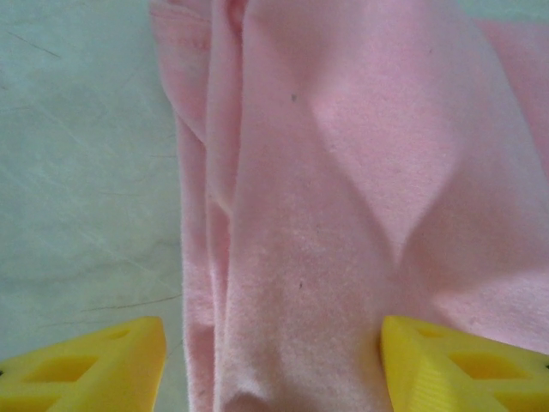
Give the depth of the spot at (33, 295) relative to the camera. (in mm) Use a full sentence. The spot at (33, 295) lies at roughly 102 millimeters from the camera.
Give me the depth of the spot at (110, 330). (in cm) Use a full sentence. The depth of the spot at (110, 330) is 8.2 centimeters.
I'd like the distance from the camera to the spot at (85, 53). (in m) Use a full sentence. Relative to the camera, the spot at (85, 53) sits at a depth of 0.108 meters.
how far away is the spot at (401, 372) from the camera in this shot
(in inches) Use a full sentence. The spot at (401, 372) is at a depth of 3.2 inches.
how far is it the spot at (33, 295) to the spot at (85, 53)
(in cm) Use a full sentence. Going straight from the spot at (33, 295) to the spot at (85, 53) covers 7.8 centimeters.
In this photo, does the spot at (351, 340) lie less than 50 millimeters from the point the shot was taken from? no
